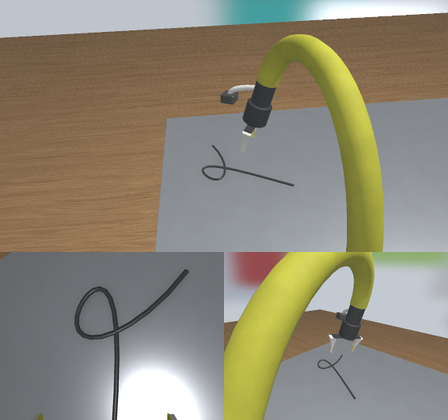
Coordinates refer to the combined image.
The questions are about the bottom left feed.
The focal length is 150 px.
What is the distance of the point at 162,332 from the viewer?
205mm

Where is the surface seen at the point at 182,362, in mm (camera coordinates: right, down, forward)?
(92, 34, 201)

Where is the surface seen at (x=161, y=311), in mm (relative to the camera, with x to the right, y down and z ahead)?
(66, -33, 206)

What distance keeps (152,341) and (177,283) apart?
0.082 meters

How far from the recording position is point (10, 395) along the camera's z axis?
241 millimetres

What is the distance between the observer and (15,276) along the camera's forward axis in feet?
0.791

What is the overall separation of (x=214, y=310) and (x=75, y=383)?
0.693ft

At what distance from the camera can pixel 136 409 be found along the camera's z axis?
0.689 feet

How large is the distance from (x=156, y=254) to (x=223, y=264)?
8.3 centimetres

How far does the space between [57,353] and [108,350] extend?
0.250 feet

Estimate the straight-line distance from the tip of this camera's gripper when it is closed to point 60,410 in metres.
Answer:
0.144

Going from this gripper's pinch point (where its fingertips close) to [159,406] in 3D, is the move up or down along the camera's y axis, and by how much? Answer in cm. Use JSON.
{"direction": "down", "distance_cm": 3.4}

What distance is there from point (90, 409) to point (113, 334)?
0.364ft

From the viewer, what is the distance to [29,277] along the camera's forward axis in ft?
0.779

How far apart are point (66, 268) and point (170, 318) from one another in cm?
16.6

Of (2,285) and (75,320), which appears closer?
(75,320)

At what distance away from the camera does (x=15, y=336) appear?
9.47 inches

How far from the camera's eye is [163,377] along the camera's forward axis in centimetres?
20.5

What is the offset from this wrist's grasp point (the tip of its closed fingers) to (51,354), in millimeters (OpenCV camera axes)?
(-84, -32, 119)

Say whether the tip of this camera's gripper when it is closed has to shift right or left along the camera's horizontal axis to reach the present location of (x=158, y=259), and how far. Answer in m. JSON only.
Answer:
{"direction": "right", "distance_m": 0.068}

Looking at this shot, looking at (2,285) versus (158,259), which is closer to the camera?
(158,259)

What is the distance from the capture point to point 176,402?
202mm

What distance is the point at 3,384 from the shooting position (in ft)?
0.797

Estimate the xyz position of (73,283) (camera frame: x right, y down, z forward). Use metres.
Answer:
(-0.056, -0.078, 0.226)
